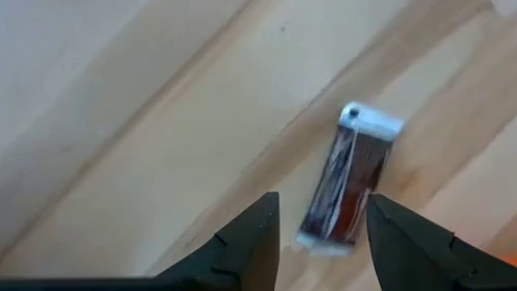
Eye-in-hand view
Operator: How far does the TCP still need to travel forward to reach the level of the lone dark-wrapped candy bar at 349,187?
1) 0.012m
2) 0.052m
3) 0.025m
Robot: 2) 0.052m
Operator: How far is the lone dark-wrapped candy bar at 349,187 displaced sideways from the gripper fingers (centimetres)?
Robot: right by 1.6cm
